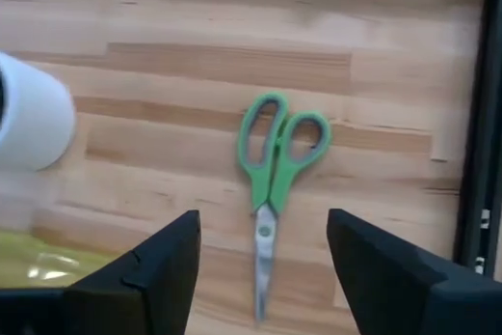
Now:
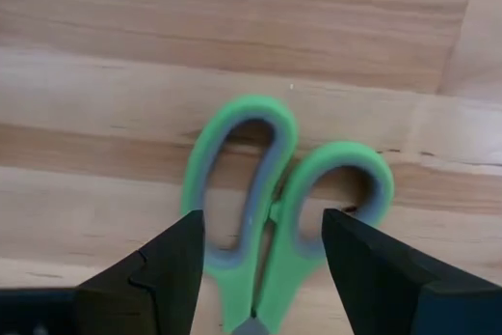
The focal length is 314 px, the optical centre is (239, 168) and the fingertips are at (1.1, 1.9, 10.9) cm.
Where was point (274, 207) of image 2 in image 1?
[278, 139]
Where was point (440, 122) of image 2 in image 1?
[352, 107]
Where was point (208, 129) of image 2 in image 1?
[251, 107]
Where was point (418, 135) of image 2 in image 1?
[342, 112]
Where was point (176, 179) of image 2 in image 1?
[236, 130]
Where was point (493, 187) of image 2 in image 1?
[380, 137]
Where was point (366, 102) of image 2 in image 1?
[318, 98]
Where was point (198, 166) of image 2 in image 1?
[246, 123]
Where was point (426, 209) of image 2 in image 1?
[349, 148]
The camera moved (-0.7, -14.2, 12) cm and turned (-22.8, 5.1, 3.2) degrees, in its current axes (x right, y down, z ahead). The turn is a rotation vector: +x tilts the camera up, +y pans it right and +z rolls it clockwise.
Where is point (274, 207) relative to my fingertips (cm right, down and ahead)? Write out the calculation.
Match in image 1: (278, 139)
Lens distortion: small
Corrected for the turn = (278, 139) rotated by (22.8, -5.1, -3.2) degrees = (247, 0)
Disparity in y = 0 − 207 = -207 px
Pixels from centre = 0 − 168 = -168 px
Depth = (focal length × move down − pixels from centre × move ahead) / disparity = (314 × (-14.2) − (-168) × 12) / (-207) = (-4458.8 − (-2016)) / (-207) = -2442.8 / (-207) = 11.8 cm
Right of the camera = (x − centre x) × depth / focal length = (274 − 239) × 11.8 / 314 = 1.3 cm
Down from the camera = (y − centre y) × depth / focal length = (207 − 168) × 11.8 / 314 = 1.5 cm
From the fingertips = (right, down, depth) − fingertips = (1.3, 1.5, 11.8) − (1.1, 1.9, 10.9) = (0.2, -0.4, 0.9) cm
Between the fingers? maybe
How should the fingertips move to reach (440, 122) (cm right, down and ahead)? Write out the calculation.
Match in image 1: (352, 107)
Lens distortion: small
Corrected for the turn = (352, 107) rotated by (22.8, -5.1, -3.2) degrees = (330, -45)
Disparity in y = -45 − 122 = -167 px
Pixels from centre = -45 − 168 = -213 px
Depth = (focal length × move down − pixels from centre × move ahead) / disparity = (314 × (-14.2) − (-213) × 12) / (-167) = (-4458.8 − (-2556)) / (-167) = -1902.8 / (-167) = 11.4 cm
Right of the camera = (x − centre x) × depth / focal length = (440 − 239) × 11.4 / 314 = 7.3 cm
Down from the camera = (y − centre y) × depth / focal length = (122 − 168) × 11.4 / 314 = -1.7 cm
From the fingertips = (right, down, depth) − fingertips = (7.3, -1.7, 11.4) − (1.1, 1.9, 10.9) = (6.2, -3.6, 0.5) cm
Between the fingers? no
